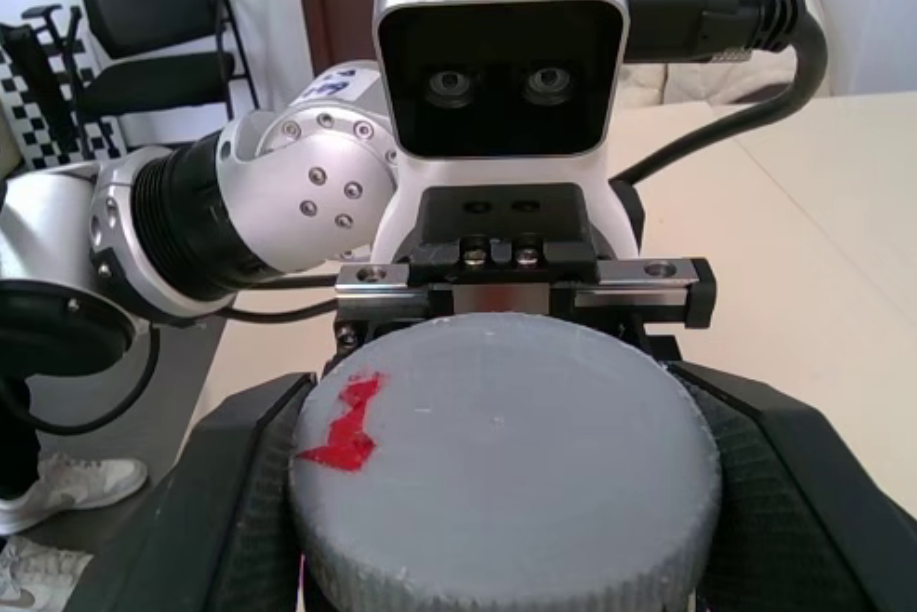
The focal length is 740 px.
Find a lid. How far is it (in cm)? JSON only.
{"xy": [501, 477], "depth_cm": 7.4}
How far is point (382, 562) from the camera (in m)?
0.067
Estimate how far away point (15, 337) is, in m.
0.267
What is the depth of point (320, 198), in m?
0.231
